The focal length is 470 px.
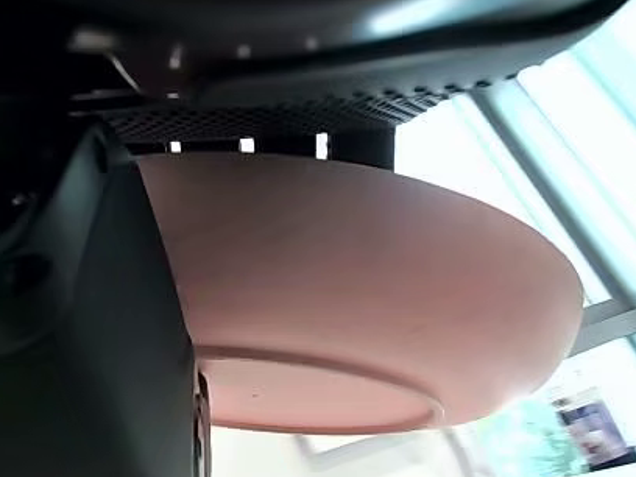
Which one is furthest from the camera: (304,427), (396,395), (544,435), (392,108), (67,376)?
(544,435)

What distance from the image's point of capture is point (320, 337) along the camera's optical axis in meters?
0.087

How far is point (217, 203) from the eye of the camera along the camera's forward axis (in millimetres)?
81

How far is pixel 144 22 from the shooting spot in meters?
0.046

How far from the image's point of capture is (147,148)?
8.8cm

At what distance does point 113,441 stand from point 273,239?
0.135 ft

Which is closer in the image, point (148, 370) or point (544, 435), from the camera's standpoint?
point (148, 370)

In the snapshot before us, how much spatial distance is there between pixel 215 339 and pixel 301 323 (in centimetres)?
1.6

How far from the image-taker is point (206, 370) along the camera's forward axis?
0.307 ft

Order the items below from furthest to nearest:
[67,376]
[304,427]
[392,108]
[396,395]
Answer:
[304,427]
[396,395]
[392,108]
[67,376]

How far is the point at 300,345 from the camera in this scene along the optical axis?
0.285 feet

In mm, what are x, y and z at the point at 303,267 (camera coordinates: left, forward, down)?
(3, 85, 5)

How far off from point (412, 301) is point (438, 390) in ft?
0.086

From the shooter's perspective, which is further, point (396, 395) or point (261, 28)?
point (396, 395)

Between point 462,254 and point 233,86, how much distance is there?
0.057 metres

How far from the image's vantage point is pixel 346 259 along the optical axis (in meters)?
0.086

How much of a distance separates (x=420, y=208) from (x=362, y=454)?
636 mm

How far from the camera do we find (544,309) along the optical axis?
0.351 ft

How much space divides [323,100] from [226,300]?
3.8cm

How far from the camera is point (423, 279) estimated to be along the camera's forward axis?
0.297 ft

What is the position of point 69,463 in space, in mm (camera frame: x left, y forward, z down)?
(32, 56, 29)

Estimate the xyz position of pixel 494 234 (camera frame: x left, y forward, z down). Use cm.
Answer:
(-3.4, 9.5, -0.1)

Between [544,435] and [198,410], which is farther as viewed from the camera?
[544,435]
